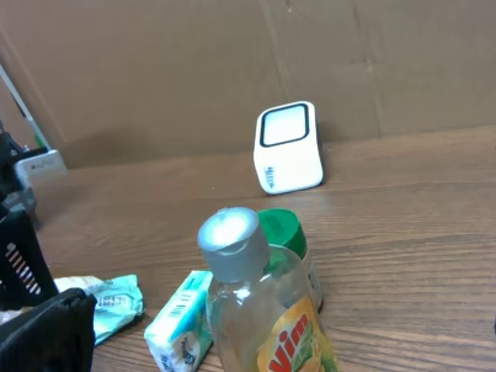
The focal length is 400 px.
the bottle near (276, 352) left-right relation to gripper:
Left
